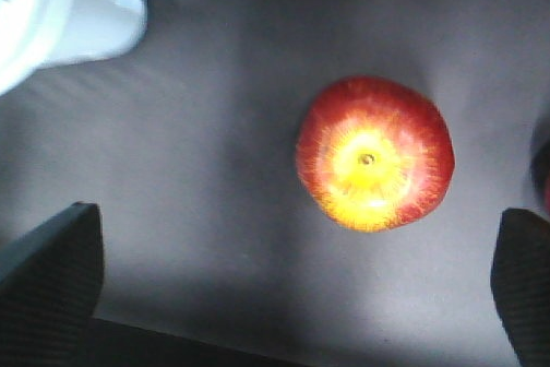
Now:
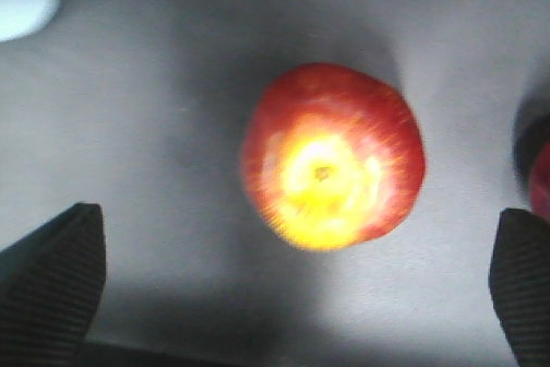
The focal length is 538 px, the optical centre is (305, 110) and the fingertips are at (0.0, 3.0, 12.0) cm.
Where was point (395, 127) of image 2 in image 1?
[428, 122]
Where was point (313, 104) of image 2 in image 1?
[359, 102]
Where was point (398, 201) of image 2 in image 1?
[430, 185]
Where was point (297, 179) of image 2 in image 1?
[345, 163]
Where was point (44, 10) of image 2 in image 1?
[134, 33]
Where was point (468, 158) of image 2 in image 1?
[491, 170]
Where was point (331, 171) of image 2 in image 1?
[374, 156]
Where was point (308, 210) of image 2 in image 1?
[354, 190]
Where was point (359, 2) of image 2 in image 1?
[397, 34]
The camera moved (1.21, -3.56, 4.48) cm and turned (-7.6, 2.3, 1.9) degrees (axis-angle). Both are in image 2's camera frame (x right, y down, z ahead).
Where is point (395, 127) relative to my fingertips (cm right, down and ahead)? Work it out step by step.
Same point in image 1: (428, 122)
Lens distortion: small
Without the rotation = (428, 122) rotated by (7.6, -2.3, -1.9) degrees = (405, 47)
Disparity in y = 47 − 127 = -80 px
Pixels from centre = 47 − 110 = -63 px
Depth = (focal length × move down − pixels from centre × move ahead) / disparity = (538 × (-3.56) − (-63) × 4.48) / (-80) = (-1915.28 − (-282.24)) / (-80) = -1633.04 / (-80) = 20.4 cm
Right of the camera = (x − centre x) × depth / focal length = (395 − 305) × 20.4 / 538 = 3.4 cm
Down from the camera = (y − centre y) × depth / focal length = (127 − 110) × 20.4 / 538 = 0.6 cm
From the fingertips = (right, down, depth) − fingertips = (3.4, 0.6, 20.4) − (0.0, 3.0, 12.0) = (3.4, -2.4, 8.4) cm
If I closed now, would that point be between the fingertips? no
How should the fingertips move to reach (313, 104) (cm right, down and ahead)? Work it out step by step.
Same point in image 1: (359, 102)
Lens distortion: small
Without the rotation = (359, 102) rotated by (7.6, -2.3, -1.9) degrees = (336, 29)
Disparity in y = 29 − 104 = -75 px
Pixels from centre = 29 − 110 = -81 px
Depth = (focal length × move down − pixels from centre × move ahead) / disparity = (538 × (-3.56) − (-81) × 4.48) / (-75) = (-1915.28 − (-362.88)) / (-75) = -1552.4 / (-75) = 20.7 cm
Right of the camera = (x − centre x) × depth / focal length = (313 − 305) × 20.7 / 538 = 0.3 cm
Down from the camera = (y − centre y) × depth / focal length = (104 − 110) × 20.7 / 538 = -0.2 cm
From the fingertips = (right, down, depth) − fingertips = (0.3, -0.2, 20.7) − (0.0, 3.0, 12.0) = (0.3, -3.2, 8.7) cm
If I closed now, would that point be between the fingertips? no
